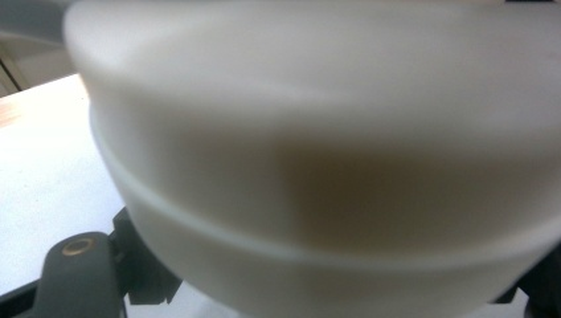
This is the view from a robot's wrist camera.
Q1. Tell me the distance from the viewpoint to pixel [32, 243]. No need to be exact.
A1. ~5 inches

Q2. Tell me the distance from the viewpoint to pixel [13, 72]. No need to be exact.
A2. ~40 inches

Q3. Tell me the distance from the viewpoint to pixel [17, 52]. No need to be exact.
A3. ~40 inches

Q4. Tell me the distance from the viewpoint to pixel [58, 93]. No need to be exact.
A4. ~11 inches

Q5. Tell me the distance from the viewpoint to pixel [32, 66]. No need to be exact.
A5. ~42 inches

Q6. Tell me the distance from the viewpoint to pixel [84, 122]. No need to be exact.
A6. ~8 inches

